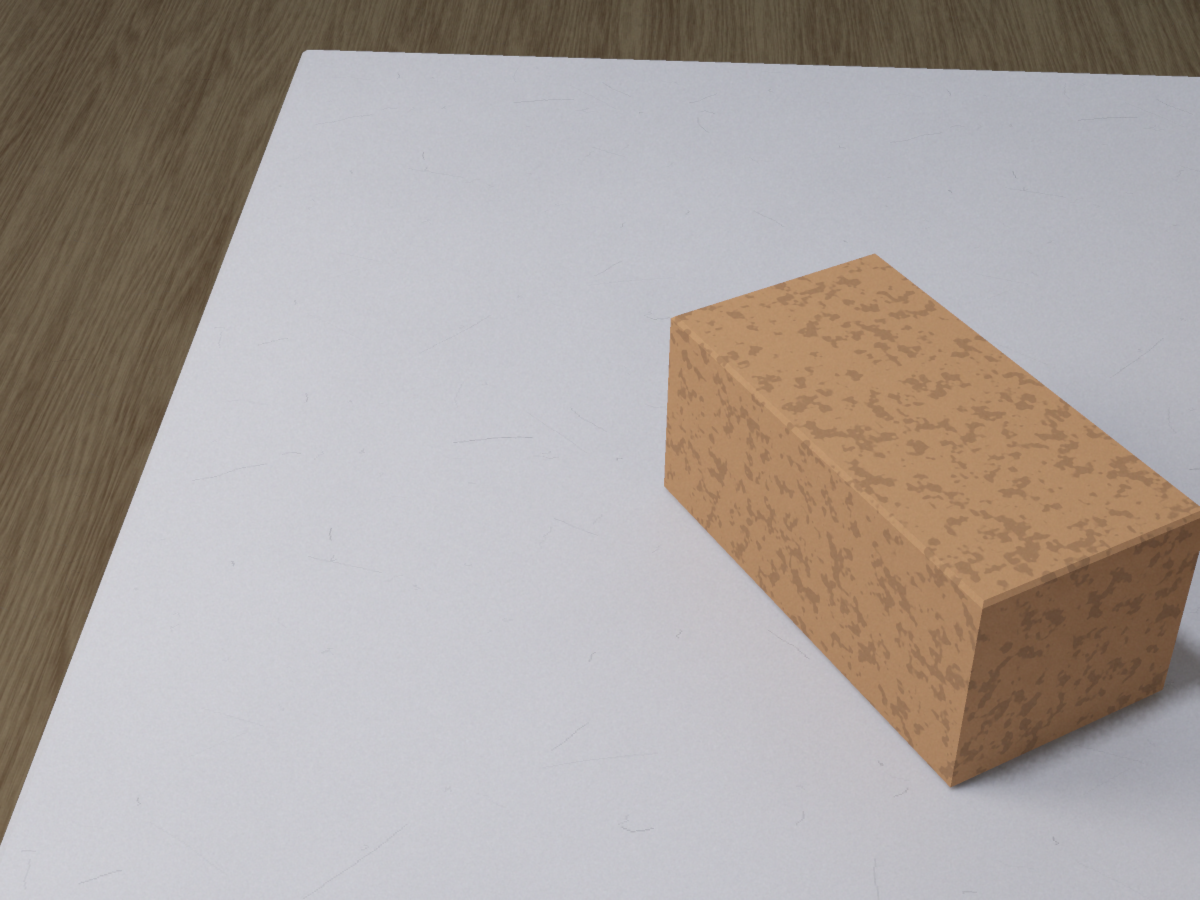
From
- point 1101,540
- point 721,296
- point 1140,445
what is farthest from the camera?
point 721,296

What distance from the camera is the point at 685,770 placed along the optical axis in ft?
1.092

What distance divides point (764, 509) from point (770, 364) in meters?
0.027

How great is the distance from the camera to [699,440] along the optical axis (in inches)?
14.71

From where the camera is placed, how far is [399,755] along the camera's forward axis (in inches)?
13.19

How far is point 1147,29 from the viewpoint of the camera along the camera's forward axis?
246.5 centimetres

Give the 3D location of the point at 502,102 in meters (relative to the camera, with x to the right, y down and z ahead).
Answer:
(-0.027, -0.096, 0.530)

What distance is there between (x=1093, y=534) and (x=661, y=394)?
127 mm

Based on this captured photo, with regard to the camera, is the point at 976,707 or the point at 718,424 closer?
the point at 976,707

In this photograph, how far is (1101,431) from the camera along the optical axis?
34.0 centimetres

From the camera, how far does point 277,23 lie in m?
2.451

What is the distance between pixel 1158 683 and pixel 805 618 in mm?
65

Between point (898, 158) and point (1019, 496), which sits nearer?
point (1019, 496)

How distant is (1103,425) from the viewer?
0.414 meters

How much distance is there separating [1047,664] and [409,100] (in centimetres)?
27.7

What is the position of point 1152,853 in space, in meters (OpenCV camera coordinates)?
(0.092, 0.067, 0.319)

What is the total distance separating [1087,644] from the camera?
32.6 cm
